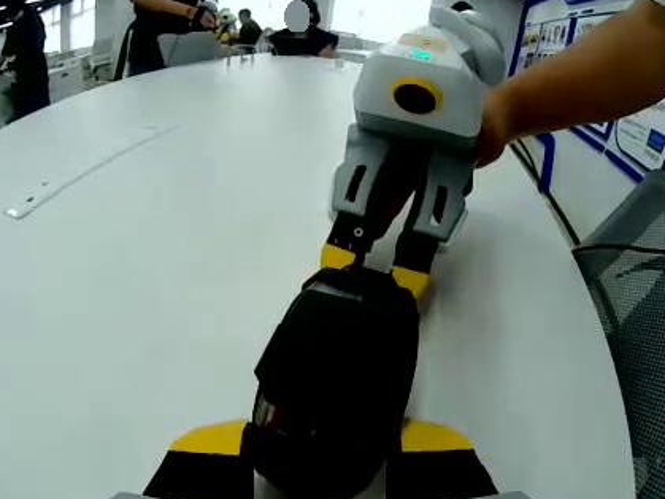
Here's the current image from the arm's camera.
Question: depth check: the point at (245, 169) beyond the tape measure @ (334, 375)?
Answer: Yes

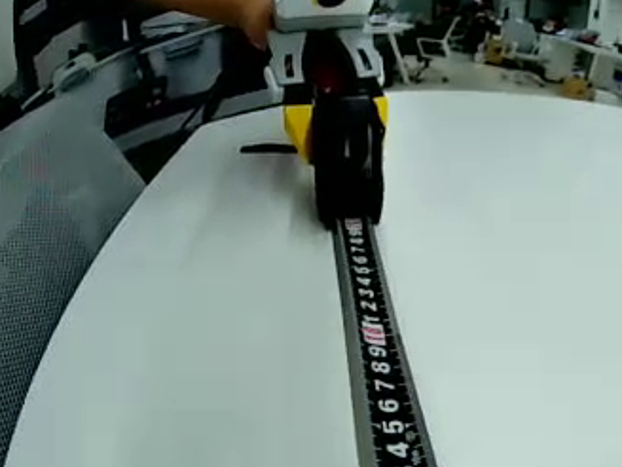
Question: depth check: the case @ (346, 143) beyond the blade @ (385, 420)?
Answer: Yes

